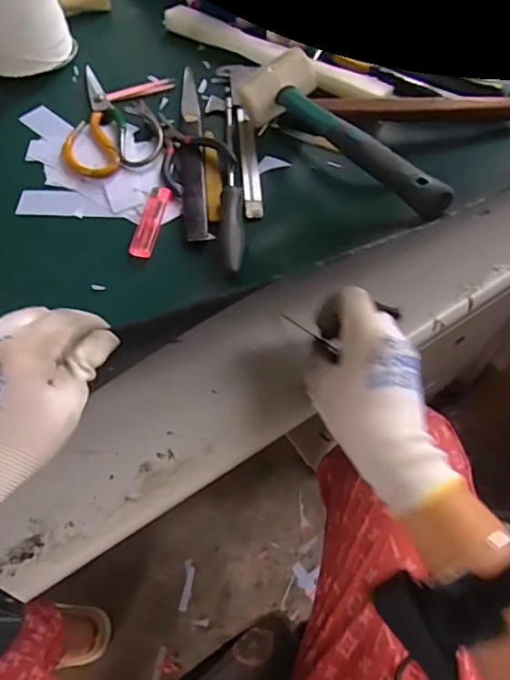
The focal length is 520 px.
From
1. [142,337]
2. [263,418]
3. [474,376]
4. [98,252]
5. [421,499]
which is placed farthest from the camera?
[474,376]

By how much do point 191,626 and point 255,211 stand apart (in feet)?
2.753

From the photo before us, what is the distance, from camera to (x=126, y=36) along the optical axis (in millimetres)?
669

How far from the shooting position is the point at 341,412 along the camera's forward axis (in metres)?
0.344

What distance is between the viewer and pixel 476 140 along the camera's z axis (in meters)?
0.524

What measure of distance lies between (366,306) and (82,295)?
0.830ft

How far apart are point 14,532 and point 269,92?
454mm

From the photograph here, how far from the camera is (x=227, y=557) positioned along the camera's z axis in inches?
41.61

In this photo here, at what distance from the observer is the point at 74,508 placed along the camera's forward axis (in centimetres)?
37.7

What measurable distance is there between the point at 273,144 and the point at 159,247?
179 millimetres

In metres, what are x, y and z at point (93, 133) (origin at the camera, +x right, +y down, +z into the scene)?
(-0.173, -0.220, 0.559)

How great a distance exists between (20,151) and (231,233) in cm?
26.6

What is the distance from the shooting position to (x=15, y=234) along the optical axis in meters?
0.500

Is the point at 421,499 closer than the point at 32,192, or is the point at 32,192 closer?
the point at 421,499

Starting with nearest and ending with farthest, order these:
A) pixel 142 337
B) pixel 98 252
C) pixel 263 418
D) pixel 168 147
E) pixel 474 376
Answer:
pixel 142 337
pixel 263 418
pixel 98 252
pixel 168 147
pixel 474 376

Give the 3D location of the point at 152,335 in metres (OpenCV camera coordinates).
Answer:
(-0.070, -0.003, 0.358)

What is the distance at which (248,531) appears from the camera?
1.085m

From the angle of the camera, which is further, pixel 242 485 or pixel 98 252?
pixel 242 485

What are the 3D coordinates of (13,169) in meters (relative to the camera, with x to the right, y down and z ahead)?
(-0.249, -0.176, 0.539)

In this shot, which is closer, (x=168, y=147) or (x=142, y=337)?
(x=142, y=337)

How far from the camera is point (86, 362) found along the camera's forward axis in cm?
30.4

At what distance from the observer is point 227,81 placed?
60.9cm

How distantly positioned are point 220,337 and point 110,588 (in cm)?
78.7
